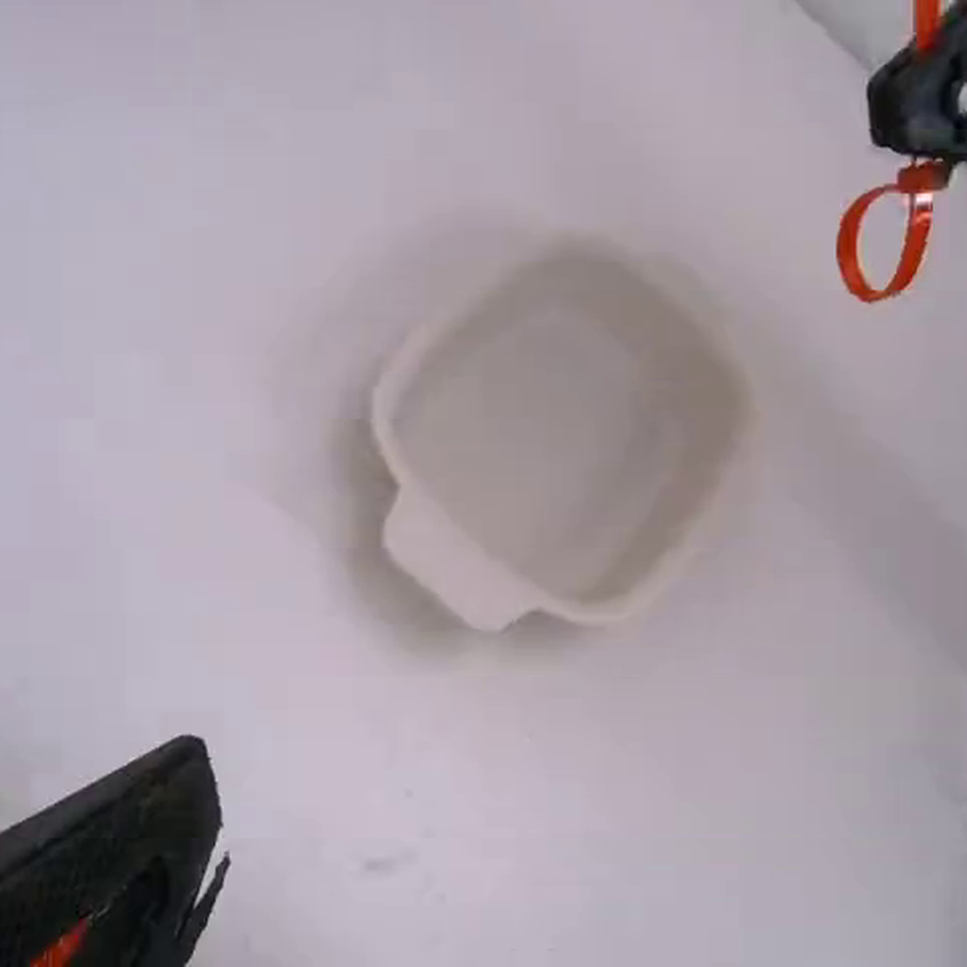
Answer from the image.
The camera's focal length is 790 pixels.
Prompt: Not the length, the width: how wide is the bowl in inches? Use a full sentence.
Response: The span of the bowl from edge to edge is 5.7 inches.

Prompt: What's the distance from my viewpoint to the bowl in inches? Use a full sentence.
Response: Measured from the camera, the bowl is 14.9 inches away.

